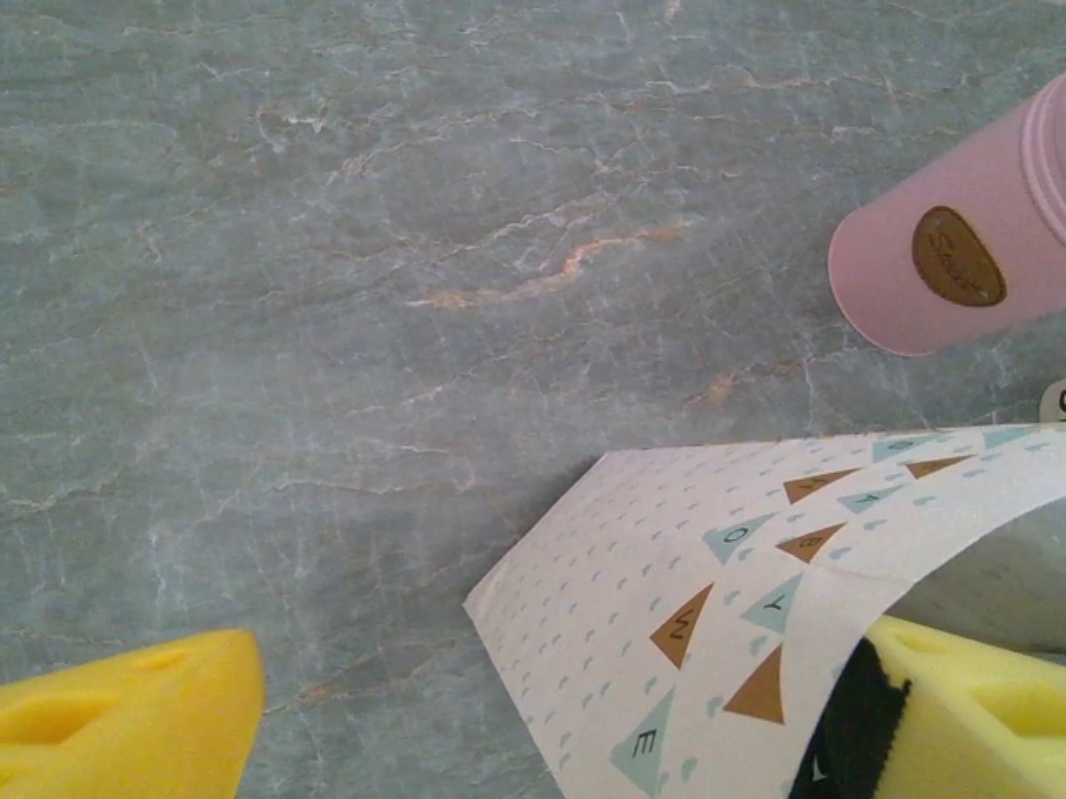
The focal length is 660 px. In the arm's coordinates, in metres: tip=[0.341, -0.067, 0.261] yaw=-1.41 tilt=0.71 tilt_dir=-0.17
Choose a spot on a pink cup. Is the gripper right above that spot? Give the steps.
Pink cup: pixel (950, 250)
Spot straight below the gripper: (411, 572)
Offset right in the image: about 0.260 m
Offset up in the image: about 0.155 m
Image right, in the arm's axes = (cos(yaw), sin(yaw)) = (cos(-1.41), sin(-1.41)) = (0.160, -0.987)
Image up, in the arm's axes = (-sin(yaw), cos(yaw)) = (0.987, 0.160)
Move = offset right * image right + offset up * image up = 0.260 * (0.160, -0.987) + 0.155 * (0.987, 0.160) = (0.195, -0.232) m
Target = tip + move = (0.341, -0.067) + (0.195, -0.232) = (0.536, -0.299) m
Distance to move = sqrt(0.195^2 + (-0.232)^2) = 0.303 m
Lined up (within 0.02 m)? 0.303 >= 0.02, so no
